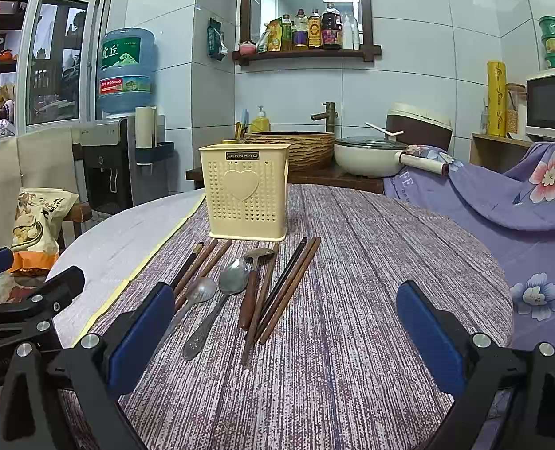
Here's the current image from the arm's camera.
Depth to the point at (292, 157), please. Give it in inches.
The camera is separated from the point at (292, 157) by 39in.
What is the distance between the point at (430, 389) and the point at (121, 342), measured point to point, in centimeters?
distance from the point at (430, 389) to the point at (121, 342) is roughly 22cm
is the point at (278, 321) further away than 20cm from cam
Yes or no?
Yes.
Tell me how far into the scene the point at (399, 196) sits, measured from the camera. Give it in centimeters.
Seen from the camera, the point at (399, 196) lies at a depth of 84cm.
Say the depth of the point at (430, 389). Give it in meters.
From the lens, the point at (430, 389) is about 0.17m away.
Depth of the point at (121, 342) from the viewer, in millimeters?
Measured from the camera, the point at (121, 342) is 68mm away.
